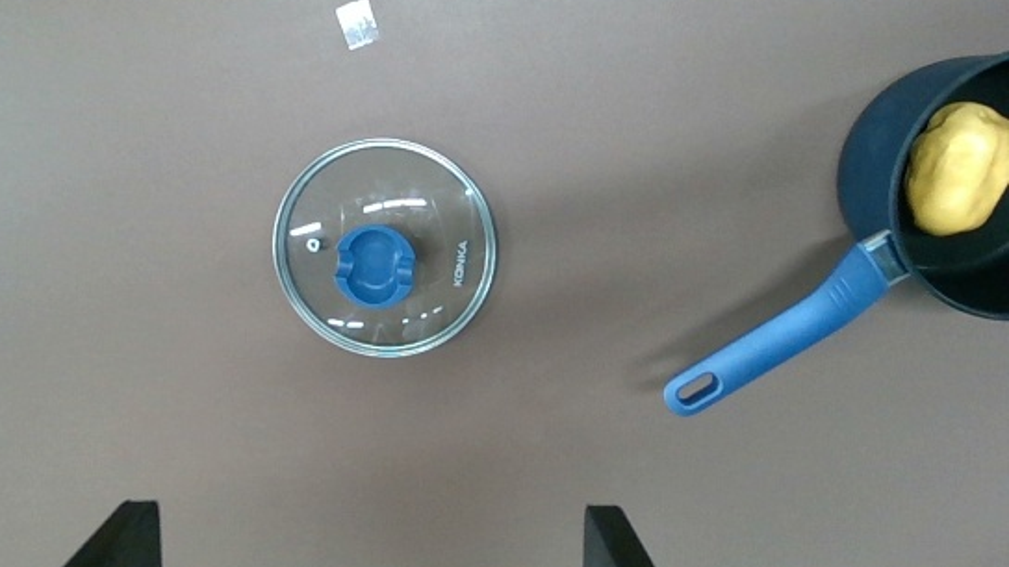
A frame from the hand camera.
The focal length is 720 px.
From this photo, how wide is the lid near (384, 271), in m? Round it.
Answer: Looks like 0.17 m.
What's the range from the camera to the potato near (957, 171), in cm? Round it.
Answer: That's 45 cm.
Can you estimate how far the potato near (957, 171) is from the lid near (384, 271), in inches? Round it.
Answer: Around 15 in.
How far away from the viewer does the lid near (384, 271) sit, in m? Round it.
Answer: Its depth is about 0.51 m.
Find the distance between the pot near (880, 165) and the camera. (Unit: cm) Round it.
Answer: Depth: 45 cm.
